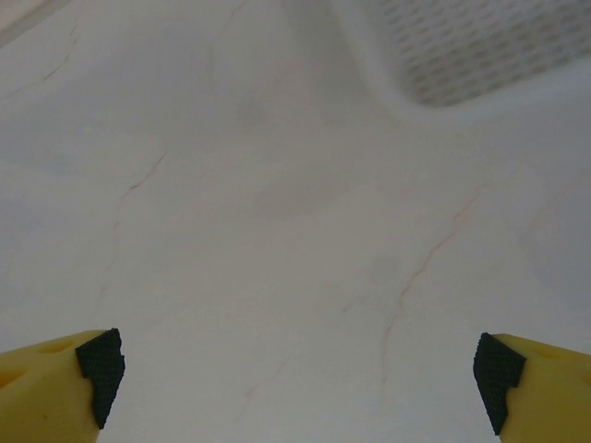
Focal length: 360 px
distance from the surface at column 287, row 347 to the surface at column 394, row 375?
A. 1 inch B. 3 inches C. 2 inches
B.
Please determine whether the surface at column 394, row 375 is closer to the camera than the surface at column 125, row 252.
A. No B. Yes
B.
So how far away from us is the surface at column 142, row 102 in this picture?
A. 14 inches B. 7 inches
A.
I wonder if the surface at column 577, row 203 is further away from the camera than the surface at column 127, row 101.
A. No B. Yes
A.
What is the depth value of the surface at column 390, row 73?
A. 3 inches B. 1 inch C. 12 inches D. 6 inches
C.
